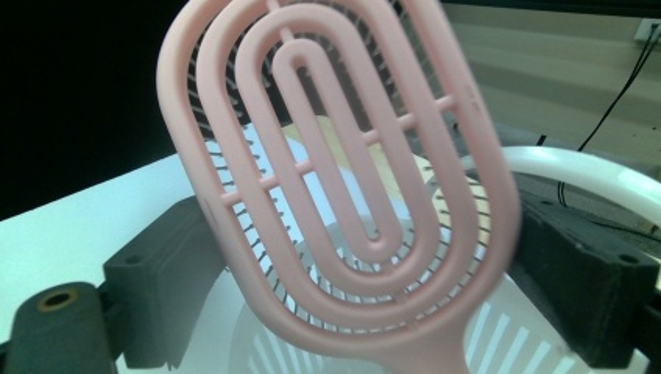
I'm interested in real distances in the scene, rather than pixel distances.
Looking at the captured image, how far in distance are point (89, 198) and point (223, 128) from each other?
33.4cm

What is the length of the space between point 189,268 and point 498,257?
2.74 inches

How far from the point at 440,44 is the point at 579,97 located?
1296 millimetres

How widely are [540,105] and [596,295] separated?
1.34 meters

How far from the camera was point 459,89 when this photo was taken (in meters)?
0.07

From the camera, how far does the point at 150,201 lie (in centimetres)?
31.8

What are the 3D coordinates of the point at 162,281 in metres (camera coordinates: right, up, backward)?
(-0.032, -0.018, -0.065)

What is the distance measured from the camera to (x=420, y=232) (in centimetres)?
7.4

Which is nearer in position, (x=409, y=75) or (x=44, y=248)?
(x=409, y=75)

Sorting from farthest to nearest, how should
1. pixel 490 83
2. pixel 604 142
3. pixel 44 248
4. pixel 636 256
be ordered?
pixel 490 83 > pixel 604 142 > pixel 44 248 > pixel 636 256

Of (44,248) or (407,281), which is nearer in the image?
(407,281)

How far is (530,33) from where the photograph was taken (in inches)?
43.35

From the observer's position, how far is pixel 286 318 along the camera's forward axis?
81 mm

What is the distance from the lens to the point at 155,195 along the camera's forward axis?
0.33 metres

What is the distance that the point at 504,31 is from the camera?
1161mm

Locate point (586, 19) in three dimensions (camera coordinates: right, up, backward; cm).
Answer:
(74.7, 48.8, -97.3)

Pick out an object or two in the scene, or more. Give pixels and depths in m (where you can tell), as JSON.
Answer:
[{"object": "white slotted basket", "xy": [576, 170]}, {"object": "pink oval hairbrush", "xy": [335, 194], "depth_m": 0.073}]

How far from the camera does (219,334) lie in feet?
0.67
